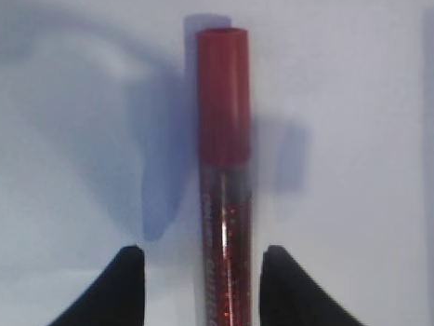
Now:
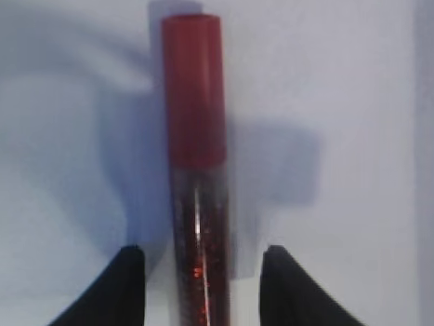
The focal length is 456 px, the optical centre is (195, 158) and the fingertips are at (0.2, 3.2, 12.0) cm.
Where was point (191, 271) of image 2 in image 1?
[217, 258]
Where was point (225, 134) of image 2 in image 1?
[250, 135]
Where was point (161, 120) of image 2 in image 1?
[192, 120]
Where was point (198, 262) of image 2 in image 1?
[223, 250]
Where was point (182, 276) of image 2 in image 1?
[208, 262]
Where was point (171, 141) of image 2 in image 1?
[201, 139]
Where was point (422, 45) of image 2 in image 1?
[430, 56]
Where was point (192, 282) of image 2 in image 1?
[218, 269]
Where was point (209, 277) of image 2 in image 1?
[232, 264]
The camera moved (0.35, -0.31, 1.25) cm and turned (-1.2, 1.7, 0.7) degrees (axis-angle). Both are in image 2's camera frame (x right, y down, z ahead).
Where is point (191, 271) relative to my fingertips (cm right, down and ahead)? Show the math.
Match in image 1: (217, 258)
Lens distortion: small
Corrected for the turn = (217, 258) rotated by (1.2, -1.7, -0.7) degrees = (205, 248)
Parallax in y = 248 - 271 = -23 px
Pixels from centre = 248 - 158 = 90 px
Depth = (focal length * move down - pixels from centre * move ahead) / parallax = (456 * (-0.31) - 90 * 1.25) / (-23) = (-141.36 - 112.5) / (-23) = -253.86 / (-23) = 11.0 cm
Right of the camera = (x - centre x) * depth / focal length = (191 - 195) * 11.0 / 456 = -0.1 cm
Down from the camera = (y - centre y) * depth / focal length = (271 - 158) * 11.0 / 456 = 2.7 cm
From the fingertips = (right, down, depth) - fingertips = (-0.1, 2.7, 11.0) - (0.2, 3.2, 12.0) = (-0.3, -0.5, -1.0) cm
Between the fingers? yes
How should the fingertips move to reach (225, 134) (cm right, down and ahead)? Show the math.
Match in image 1: (250, 135)
Lens distortion: small
Corrected for the turn = (250, 135) rotated by (1.2, -1.7, -0.7) degrees = (236, 125)
Parallax in x = 236 - 225 = 11 px
Pixels from centre = 236 - 195 = 41 px
Depth = (focal length * move right - pixels from centre * move ahead) / parallax = (456 * 0.35 - 41 * 1.25) / 11 = (159.6 - 51.25) / 11 = 108.35 / 11 = 9.8 cm
Right of the camera = (x - centre x) * depth / focal length = (225 - 195) * 9.8 / 456 = 0.6 cm
Down from the camera = (y - centre y) * depth / focal length = (134 - 158) * 9.8 / 456 = -0.5 cm
From the fingertips = (right, down, depth) - fingertips = (0.6, -0.5, 9.8) - (0.2, 3.2, 12.0) = (0.4, -3.7, -2.2) cm
Between the fingers? no
